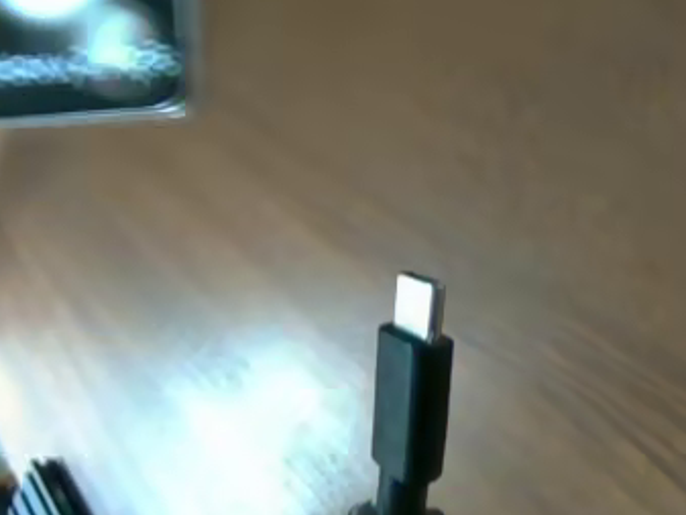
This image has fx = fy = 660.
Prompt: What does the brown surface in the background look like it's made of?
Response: Wood or wood-look laminate

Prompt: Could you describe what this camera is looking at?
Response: A black cable connector with a shiny metal tip points upward in front of a brown wood-grain surface. A bright glare reflects off the surface, and part of a dark, glossy object with a silvery edge shows in the top left corner. A bit of something dark and ridged is visible at the bottom left.

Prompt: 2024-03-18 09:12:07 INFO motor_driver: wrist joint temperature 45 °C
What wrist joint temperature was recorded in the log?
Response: The log recorded a wrist joint temperature of 45 °C.

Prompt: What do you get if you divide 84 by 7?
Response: 12

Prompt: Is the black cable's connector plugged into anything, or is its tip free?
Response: Its tip is free

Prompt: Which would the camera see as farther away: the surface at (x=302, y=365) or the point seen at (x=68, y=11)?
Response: The surface at (x=302, y=365) is deeper.

